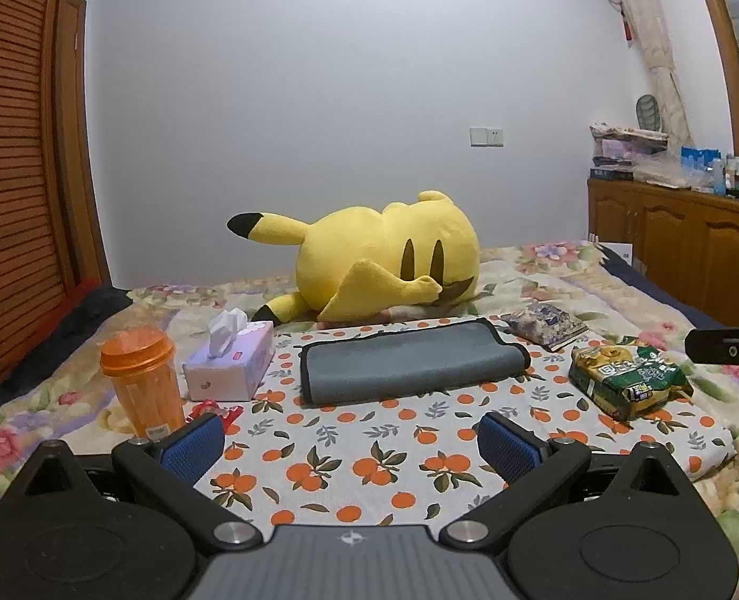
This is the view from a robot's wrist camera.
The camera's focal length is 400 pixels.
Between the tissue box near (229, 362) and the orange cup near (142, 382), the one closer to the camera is the orange cup.
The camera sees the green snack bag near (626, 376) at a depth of 390mm.
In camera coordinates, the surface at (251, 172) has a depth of 1716mm.
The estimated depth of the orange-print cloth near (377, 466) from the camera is 356mm.
